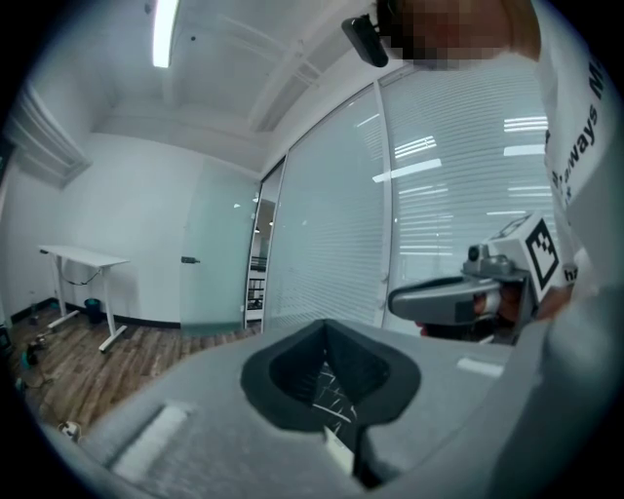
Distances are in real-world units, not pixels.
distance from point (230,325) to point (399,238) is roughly two hundred twenty-two centimetres
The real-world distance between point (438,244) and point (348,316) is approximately forty-three centimetres.
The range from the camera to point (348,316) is fifty-eight centimetres.
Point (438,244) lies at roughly thirty-eight centimetres from the camera.
